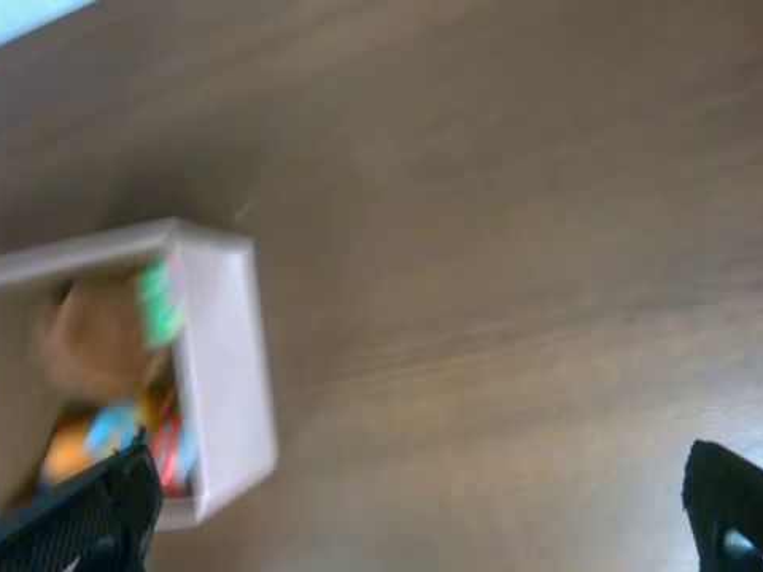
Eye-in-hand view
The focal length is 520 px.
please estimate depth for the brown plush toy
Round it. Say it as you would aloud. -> thirty-seven centimetres
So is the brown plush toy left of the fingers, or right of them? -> left
